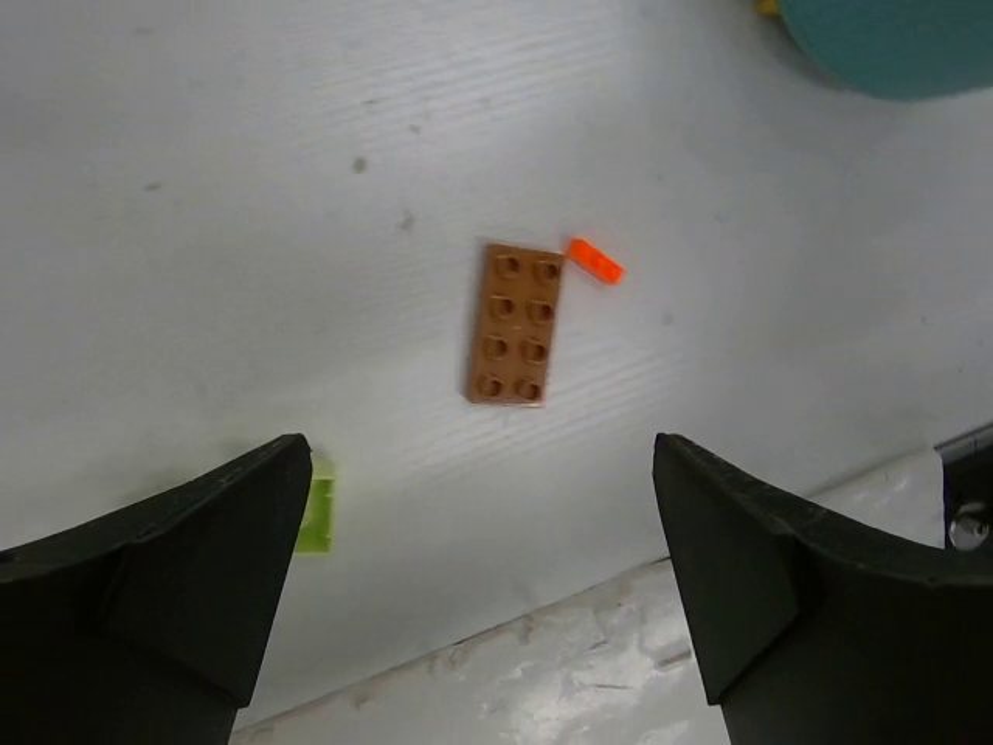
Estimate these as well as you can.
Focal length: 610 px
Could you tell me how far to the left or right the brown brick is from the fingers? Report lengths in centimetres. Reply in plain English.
Approximately 1.2 cm to the right.
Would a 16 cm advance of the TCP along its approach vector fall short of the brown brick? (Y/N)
N
